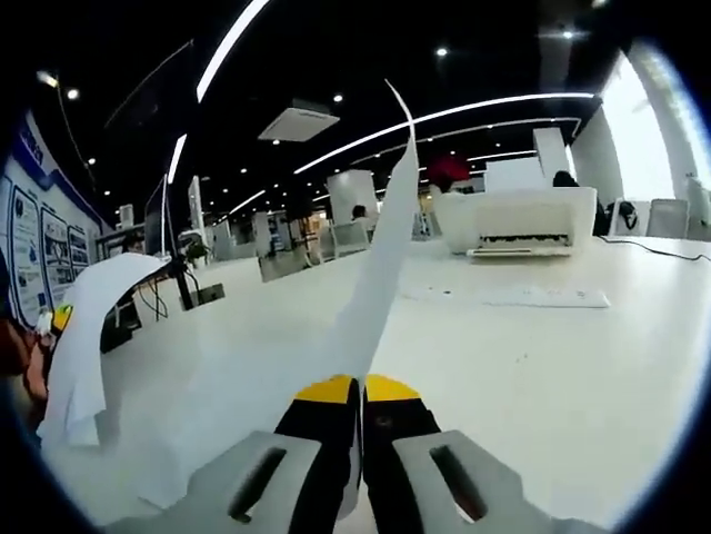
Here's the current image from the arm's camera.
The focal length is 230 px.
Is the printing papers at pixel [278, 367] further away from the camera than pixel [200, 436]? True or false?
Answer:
True.
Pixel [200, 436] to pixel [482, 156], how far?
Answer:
597.2 centimeters.
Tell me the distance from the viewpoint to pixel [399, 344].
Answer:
21.1 centimeters.
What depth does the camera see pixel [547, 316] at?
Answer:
18.3 centimeters.
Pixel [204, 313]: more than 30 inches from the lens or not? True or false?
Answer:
False.
